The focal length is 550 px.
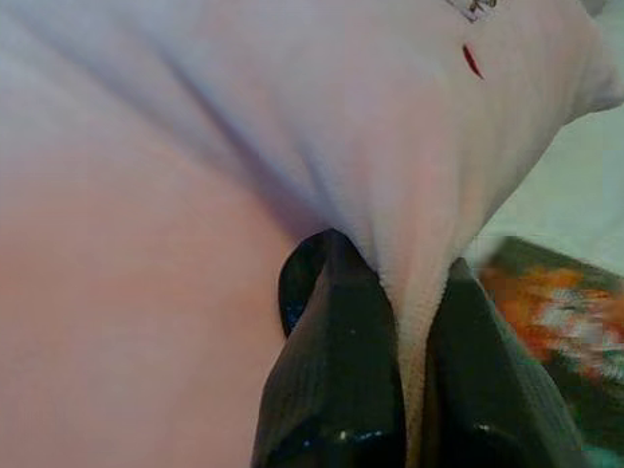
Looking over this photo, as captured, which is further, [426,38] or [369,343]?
[426,38]

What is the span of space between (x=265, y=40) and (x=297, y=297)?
5.1 centimetres

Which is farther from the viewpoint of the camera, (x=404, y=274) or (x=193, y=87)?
(x=193, y=87)

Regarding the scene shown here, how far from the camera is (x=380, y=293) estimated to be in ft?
0.226

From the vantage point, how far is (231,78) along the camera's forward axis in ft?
0.358

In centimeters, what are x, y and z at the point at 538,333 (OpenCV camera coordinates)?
(15.7, 6.9, 37.3)

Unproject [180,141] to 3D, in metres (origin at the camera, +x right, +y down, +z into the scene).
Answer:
(-0.029, -0.020, 0.122)

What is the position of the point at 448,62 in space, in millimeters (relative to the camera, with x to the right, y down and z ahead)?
(27, -34, 105)

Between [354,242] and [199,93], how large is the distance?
0.055 m

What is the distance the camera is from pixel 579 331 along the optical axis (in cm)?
37.4

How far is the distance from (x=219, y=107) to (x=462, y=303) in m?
0.067

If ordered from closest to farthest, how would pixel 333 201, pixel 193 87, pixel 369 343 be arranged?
pixel 369 343 < pixel 333 201 < pixel 193 87

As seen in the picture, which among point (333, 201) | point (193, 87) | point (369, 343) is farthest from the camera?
point (193, 87)

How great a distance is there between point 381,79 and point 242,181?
3.9 cm

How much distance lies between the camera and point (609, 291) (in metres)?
0.407

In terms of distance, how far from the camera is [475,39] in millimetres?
118

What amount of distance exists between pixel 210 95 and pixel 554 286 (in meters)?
0.370

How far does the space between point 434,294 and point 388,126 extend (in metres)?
0.031

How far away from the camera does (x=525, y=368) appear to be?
0.201 feet

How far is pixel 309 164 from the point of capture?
0.306 ft

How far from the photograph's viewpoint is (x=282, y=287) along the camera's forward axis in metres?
0.107

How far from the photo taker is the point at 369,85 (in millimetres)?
94

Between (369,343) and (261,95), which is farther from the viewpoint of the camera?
(261,95)
